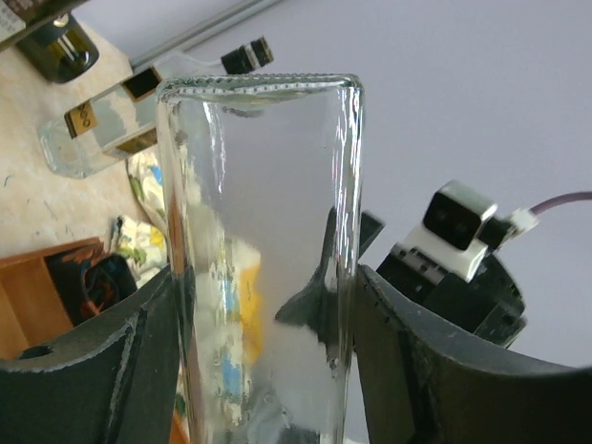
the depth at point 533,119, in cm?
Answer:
77.2 cm
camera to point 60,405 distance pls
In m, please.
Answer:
0.053 m
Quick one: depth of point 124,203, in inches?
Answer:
22.9 in
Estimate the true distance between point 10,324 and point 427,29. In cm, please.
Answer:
82.6 cm
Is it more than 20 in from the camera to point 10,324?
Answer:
nope
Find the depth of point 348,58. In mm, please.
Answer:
832 mm
